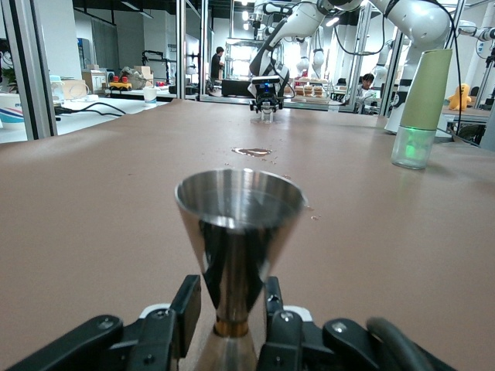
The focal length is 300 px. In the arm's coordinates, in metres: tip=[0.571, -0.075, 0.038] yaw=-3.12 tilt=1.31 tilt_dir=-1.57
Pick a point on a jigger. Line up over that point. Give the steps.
Jigger: pixel (240, 214)
Spot straight below the gripper: (231, 302)
Gap right in the picture ≈ 0.003 m
Gap up in the picture ≈ -0.012 m (measured in the arm's xy plane; from this camera angle, the point appears above the landing spot)
Picture right, in the arm's axes = (cos(yaw), sin(yaw)) = (cos(-3.12), sin(-3.12)) = (-1.000, -0.022)
Picture up, in the arm's axes = (-sin(yaw), cos(yaw)) = (0.022, -1.000)
Move = gap right × picture right + gap up × picture up = 0.003 × (-1.000, -0.022) + (-0.012) × (0.022, -1.000) = (-0.003, 0.012) m
Target = tip + move = (0.571, -0.075) + (-0.003, 0.012) = (0.568, -0.063) m
Distance to move = √((-0.003)² + 0.012²) = 0.012 m
Lined up before moving (within 0.02 m)? 0.012 < 0.02, so yes
